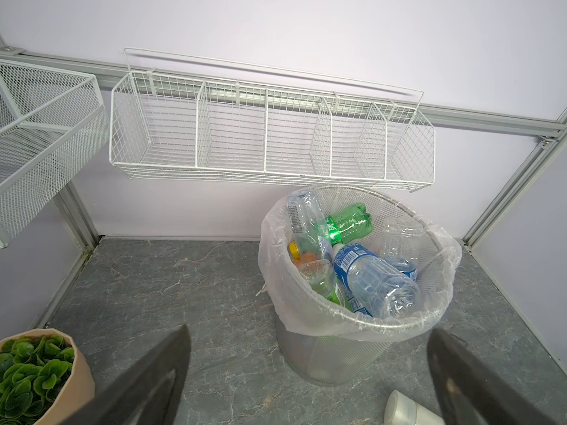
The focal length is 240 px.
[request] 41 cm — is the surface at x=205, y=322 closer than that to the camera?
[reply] no
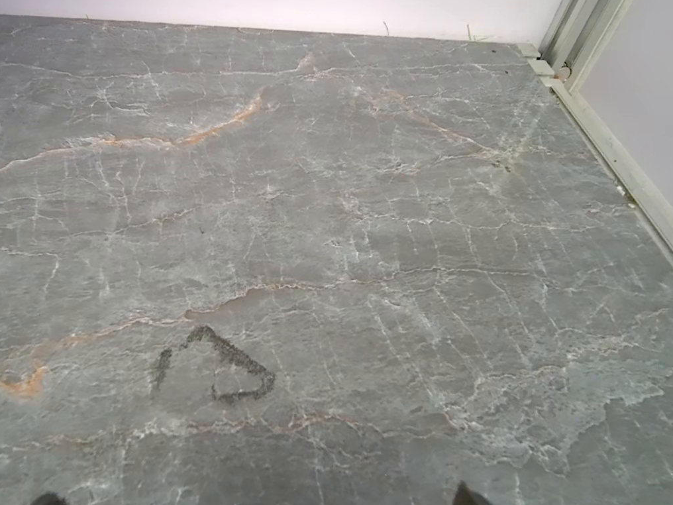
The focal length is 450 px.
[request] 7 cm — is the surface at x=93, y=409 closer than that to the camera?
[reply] no
